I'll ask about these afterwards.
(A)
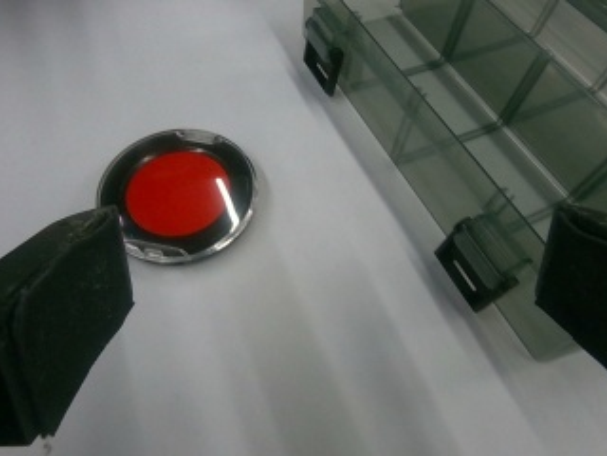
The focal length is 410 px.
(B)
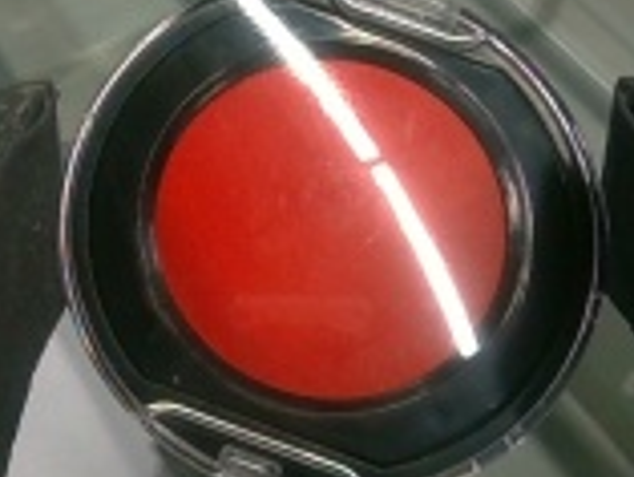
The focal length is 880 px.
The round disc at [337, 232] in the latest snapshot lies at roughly 0.090 meters from the camera.
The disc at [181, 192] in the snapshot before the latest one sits 0.161 meters from the camera.
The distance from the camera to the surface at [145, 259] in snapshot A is 0.149 meters.
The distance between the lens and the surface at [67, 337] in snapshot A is 0.066 meters.
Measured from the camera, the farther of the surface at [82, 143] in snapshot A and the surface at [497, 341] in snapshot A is the surface at [82, 143] in snapshot A.
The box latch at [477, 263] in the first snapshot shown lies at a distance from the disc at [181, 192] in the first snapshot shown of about 0.111 meters.
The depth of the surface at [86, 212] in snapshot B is 0.089 meters.
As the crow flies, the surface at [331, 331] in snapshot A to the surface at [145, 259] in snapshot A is 0.072 meters.
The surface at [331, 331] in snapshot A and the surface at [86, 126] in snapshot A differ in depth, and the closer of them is the surface at [331, 331] in snapshot A.
